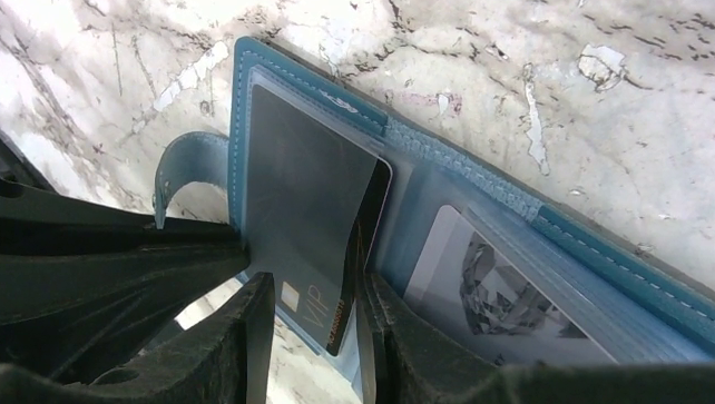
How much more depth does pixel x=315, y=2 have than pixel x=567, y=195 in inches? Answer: Relative to the camera, pixel x=315, y=2 is deeper than pixel x=567, y=195 by 1.0 inches.
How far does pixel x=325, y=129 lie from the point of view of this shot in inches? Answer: The z-distance from the camera to pixel x=325, y=129 is 5.4 inches.
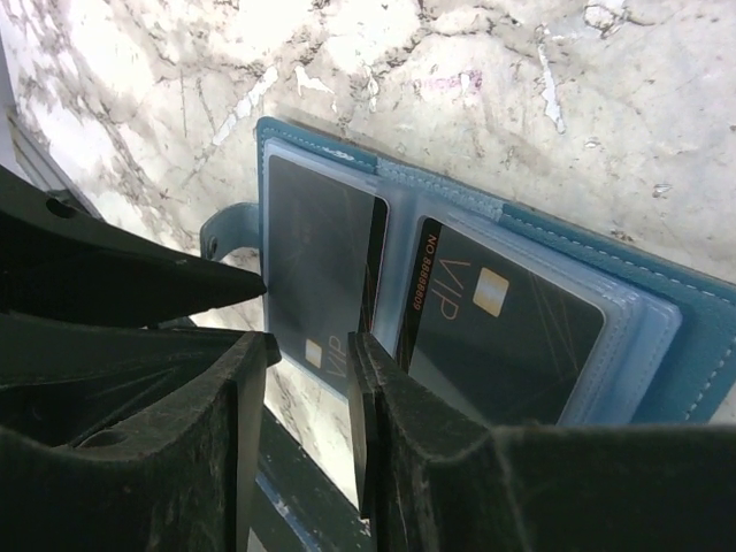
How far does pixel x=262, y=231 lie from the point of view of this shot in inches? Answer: The z-distance from the camera to pixel x=262, y=231 is 7.6 inches.
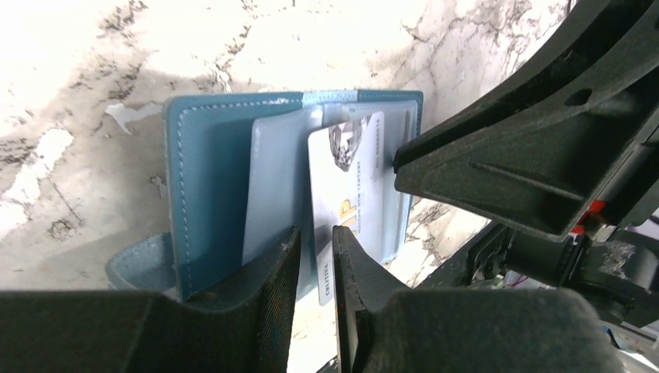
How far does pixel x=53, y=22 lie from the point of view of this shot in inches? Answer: The z-distance from the camera to pixel x=53, y=22 is 3.4 inches.
